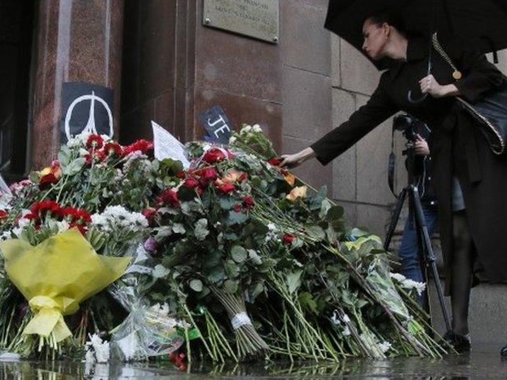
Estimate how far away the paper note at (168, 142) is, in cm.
388.1
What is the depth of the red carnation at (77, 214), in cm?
344.1
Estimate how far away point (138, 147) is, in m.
3.92
